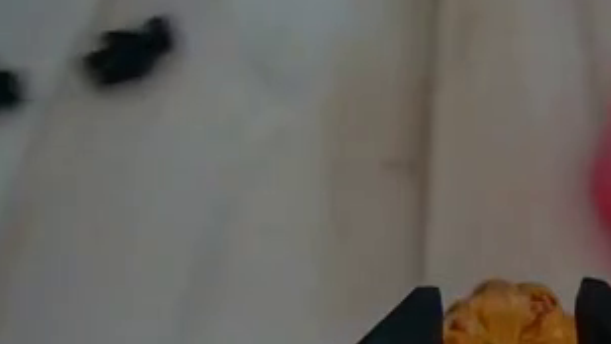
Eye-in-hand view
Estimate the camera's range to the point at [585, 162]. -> 10 in
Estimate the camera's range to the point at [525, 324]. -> 4 in
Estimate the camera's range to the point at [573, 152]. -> 10 in
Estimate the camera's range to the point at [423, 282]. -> 9 in
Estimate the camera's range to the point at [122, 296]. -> 9 in
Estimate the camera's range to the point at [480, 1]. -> 12 in
